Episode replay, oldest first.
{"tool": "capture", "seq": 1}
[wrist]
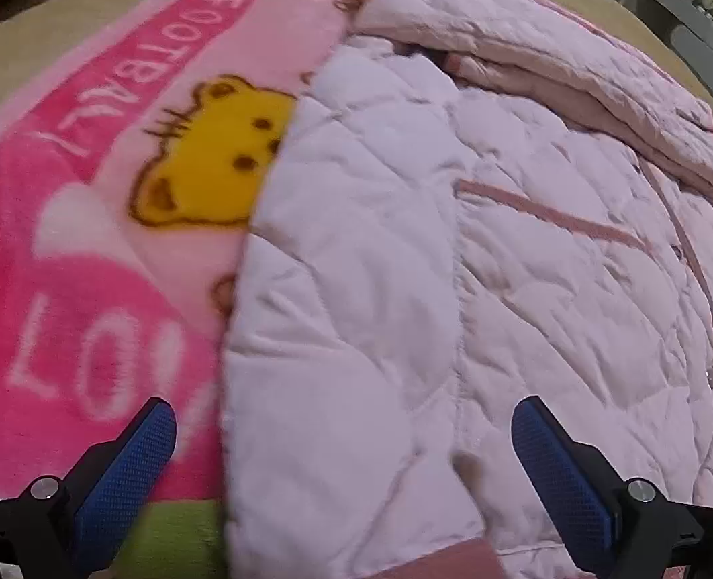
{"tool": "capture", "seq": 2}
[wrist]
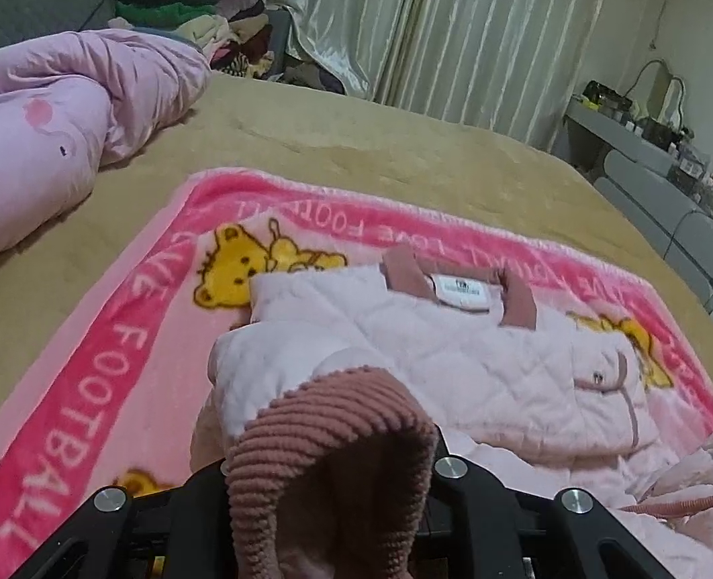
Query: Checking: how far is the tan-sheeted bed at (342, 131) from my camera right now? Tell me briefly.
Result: Looks like 115 centimetres.
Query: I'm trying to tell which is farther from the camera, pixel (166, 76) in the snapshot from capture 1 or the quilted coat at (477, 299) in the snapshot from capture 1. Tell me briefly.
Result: The more distant is pixel (166, 76) in the snapshot from capture 1.
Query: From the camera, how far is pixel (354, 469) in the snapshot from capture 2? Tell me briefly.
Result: The camera is 7 centimetres from pixel (354, 469) in the snapshot from capture 2.
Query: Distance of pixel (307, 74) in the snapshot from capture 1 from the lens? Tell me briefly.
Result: I'd say 29 centimetres.
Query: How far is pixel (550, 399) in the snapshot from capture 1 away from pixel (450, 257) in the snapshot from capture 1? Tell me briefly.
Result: About 7 centimetres apart.
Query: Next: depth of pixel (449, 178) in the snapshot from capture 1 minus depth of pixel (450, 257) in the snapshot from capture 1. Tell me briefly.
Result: by 3 centimetres
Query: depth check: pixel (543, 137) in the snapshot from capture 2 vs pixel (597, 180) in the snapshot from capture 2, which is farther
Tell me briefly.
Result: That would be pixel (543, 137) in the snapshot from capture 2.
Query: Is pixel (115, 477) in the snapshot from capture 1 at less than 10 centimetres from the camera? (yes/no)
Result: Yes
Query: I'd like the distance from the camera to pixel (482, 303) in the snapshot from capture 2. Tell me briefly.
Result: Close to 57 centimetres.
